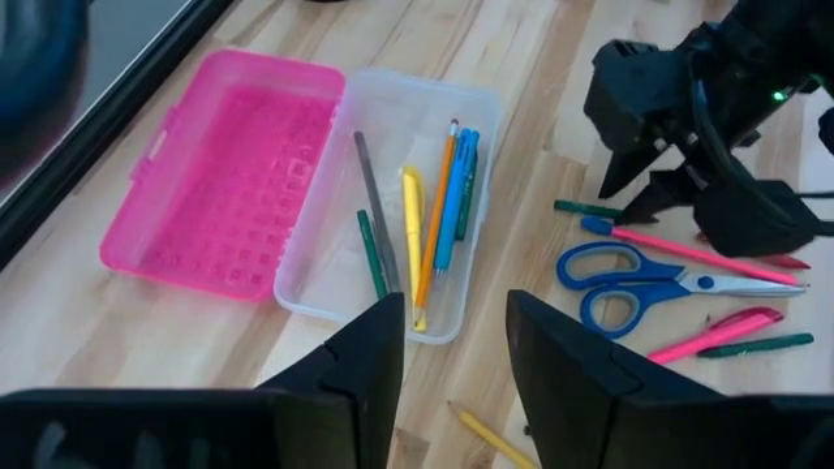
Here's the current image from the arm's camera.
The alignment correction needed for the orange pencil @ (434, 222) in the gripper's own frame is 0.1 centimetres to the right and 4.7 centimetres down.
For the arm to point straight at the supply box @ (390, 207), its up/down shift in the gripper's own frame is 4.0 centimetres down.
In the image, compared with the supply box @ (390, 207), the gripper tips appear lower.
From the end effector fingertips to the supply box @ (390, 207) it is 24.8 centimetres.
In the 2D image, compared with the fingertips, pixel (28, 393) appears lower.
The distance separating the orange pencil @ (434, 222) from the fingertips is 22.8 centimetres.
